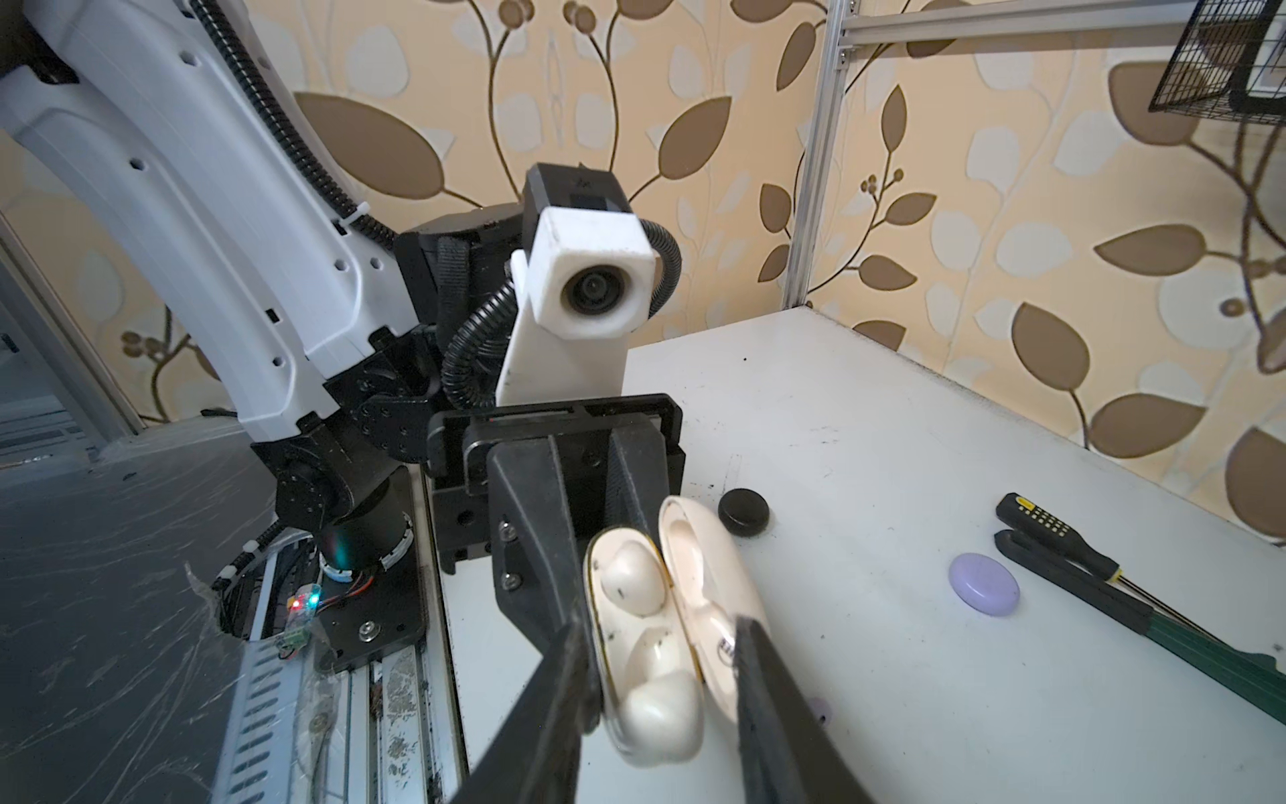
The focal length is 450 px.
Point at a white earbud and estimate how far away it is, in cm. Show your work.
Pixel: (631, 581)
Edges: (610, 560), (664, 601)
Apparent size = sqrt((664 - 610)**2 + (601 - 560)**2) = 68 px
Physical size ~ 1.7 cm
Depth = focal length * physical size / apparent size = 450 * 1.7 / 68 = 11.2 cm
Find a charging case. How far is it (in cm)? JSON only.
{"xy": [663, 651], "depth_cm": 11.4}
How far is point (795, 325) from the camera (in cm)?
81.6
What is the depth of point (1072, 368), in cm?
56.7
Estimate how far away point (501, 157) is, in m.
0.58
